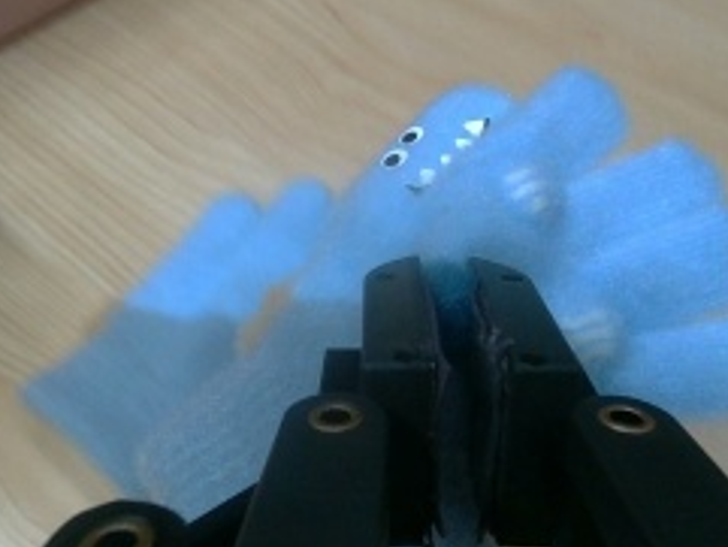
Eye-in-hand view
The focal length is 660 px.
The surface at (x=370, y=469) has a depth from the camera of 2.5 in.
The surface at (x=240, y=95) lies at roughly 11.5 in from the camera.
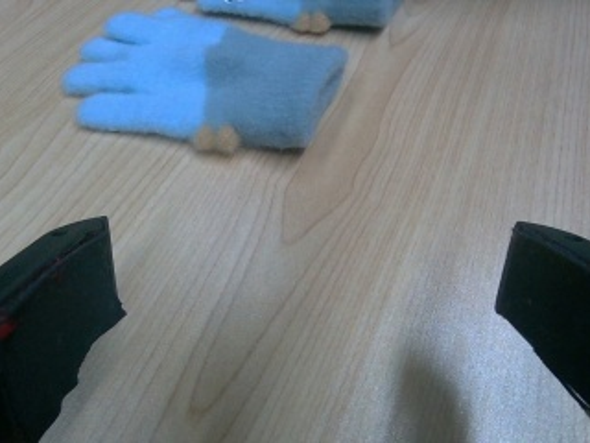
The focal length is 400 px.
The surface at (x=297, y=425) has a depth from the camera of 4.1 in.
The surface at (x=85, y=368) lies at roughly 4.4 in from the camera.
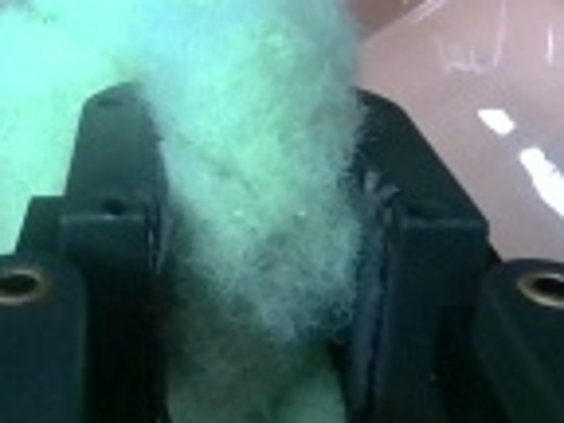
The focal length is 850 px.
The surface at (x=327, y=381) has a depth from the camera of 3.5 in.
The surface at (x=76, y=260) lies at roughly 2.8 in from the camera.
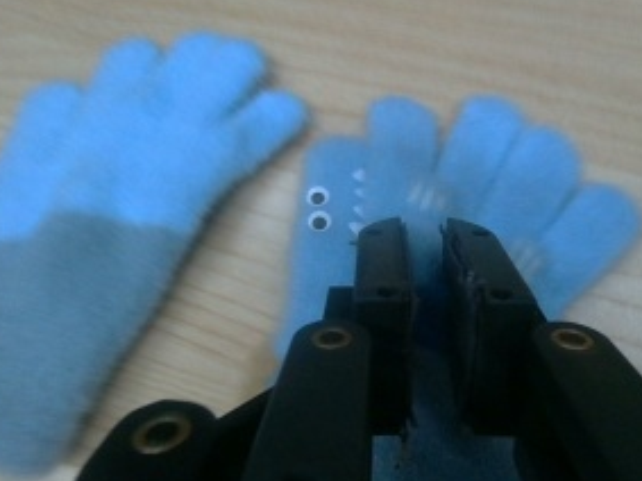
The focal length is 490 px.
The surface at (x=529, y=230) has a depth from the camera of 4.4 in.
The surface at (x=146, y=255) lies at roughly 5.0 in from the camera.
